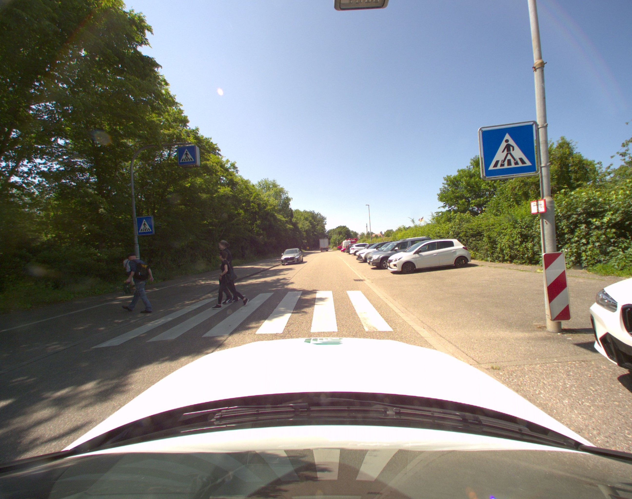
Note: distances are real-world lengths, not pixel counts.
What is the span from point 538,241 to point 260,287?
1121 centimetres

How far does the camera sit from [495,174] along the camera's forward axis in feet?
12.1

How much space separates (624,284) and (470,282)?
19.2 feet

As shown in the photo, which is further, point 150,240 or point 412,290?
point 150,240

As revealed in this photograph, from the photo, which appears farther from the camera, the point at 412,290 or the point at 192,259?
the point at 192,259

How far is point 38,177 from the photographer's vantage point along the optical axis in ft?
22.9

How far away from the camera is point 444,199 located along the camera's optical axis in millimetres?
25281

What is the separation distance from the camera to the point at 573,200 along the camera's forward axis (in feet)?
26.1

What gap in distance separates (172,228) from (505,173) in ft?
57.9

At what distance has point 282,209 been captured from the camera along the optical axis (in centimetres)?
6230

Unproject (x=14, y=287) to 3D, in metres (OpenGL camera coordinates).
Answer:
(-10.73, -1.35, -8.28)

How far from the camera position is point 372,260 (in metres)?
14.4

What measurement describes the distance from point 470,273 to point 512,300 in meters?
4.19

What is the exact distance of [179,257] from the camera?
1680 cm

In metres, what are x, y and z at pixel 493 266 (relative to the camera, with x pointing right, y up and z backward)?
(7.47, -0.80, -10.20)

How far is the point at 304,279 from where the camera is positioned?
37.6 feet

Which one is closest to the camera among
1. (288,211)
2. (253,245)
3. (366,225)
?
(253,245)

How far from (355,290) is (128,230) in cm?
1195

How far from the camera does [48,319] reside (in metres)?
6.22

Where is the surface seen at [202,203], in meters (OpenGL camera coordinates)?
(-9.11, 3.43, -18.31)

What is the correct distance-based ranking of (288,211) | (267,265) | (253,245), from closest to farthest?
(267,265) < (253,245) < (288,211)

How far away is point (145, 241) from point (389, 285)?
14.5 m

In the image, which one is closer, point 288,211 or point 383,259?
point 383,259
